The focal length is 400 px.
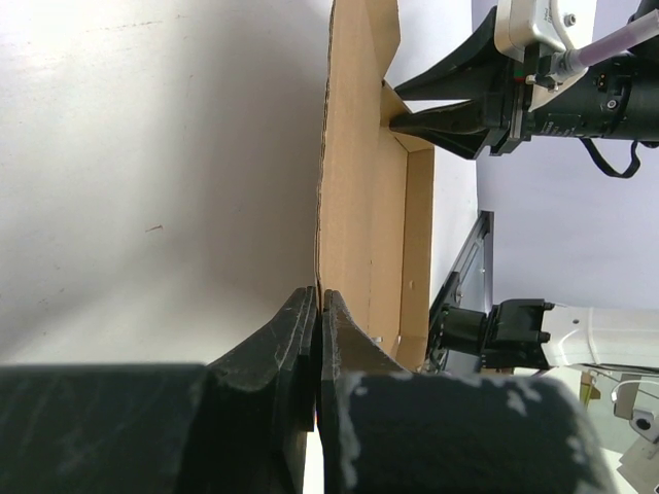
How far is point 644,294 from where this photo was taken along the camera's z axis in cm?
70.3

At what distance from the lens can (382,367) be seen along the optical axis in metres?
0.078

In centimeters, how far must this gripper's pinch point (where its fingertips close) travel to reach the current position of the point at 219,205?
9.7

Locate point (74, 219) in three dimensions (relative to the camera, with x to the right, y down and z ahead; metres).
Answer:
(-0.101, -0.012, 0.155)

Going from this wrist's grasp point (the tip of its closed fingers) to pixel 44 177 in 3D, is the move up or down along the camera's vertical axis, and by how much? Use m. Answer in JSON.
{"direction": "up", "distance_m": 0.043}

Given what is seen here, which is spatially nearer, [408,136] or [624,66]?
[624,66]

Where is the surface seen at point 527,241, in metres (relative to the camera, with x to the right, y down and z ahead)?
(0.369, -0.018, 0.764)

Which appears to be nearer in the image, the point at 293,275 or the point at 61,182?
the point at 61,182

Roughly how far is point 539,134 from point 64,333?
305 mm

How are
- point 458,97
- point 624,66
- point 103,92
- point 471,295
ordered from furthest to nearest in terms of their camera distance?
1. point 471,295
2. point 458,97
3. point 624,66
4. point 103,92

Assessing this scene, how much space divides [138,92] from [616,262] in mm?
791

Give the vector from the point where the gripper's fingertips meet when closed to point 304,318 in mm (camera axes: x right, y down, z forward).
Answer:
(-4, 2, -39)

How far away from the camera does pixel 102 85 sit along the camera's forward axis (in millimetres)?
158

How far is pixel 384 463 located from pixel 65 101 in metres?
0.172

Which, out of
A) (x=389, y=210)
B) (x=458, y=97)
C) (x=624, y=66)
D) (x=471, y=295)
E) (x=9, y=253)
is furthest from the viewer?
(x=471, y=295)

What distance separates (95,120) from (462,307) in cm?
65.7

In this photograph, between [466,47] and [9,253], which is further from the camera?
[466,47]

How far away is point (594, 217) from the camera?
0.681m

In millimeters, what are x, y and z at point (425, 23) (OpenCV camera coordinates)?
(100, -248, 435)

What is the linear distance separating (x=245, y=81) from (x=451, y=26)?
1.313 ft

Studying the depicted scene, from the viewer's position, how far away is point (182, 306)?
20.3 cm

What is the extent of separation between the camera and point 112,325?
0.565 feet

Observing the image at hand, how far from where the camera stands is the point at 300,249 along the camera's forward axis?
284 millimetres

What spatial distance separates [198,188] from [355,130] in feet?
0.282

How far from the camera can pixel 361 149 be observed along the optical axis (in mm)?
231

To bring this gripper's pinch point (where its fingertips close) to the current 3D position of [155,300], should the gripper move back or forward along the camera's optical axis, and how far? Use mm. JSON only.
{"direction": "forward", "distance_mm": 40}

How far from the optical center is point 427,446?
3.1cm
